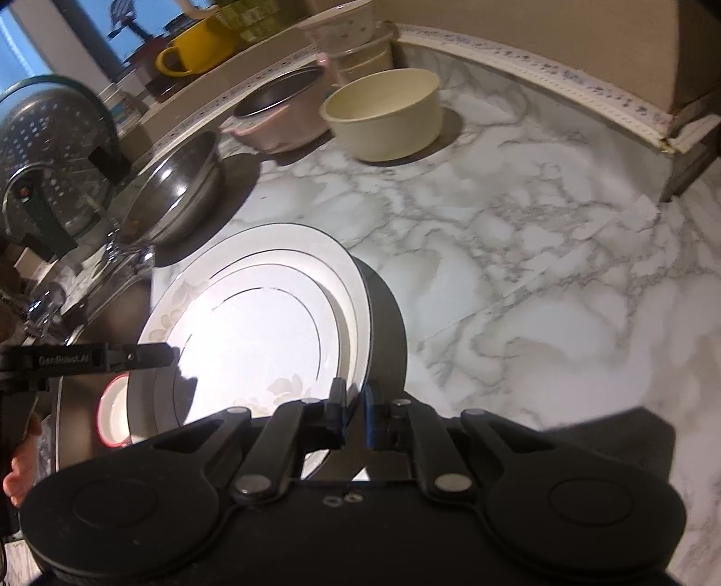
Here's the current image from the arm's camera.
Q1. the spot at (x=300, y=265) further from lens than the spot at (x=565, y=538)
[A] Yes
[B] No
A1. [A]

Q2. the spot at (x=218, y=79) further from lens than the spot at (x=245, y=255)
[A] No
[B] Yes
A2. [B]

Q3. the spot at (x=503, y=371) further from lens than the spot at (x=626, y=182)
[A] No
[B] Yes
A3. [A]

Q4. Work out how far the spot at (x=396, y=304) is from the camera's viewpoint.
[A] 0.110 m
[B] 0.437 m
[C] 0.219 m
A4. [C]

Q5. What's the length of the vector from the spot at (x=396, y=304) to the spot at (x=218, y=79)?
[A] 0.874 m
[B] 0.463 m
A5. [B]

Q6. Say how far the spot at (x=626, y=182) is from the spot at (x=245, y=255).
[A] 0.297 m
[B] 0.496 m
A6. [A]

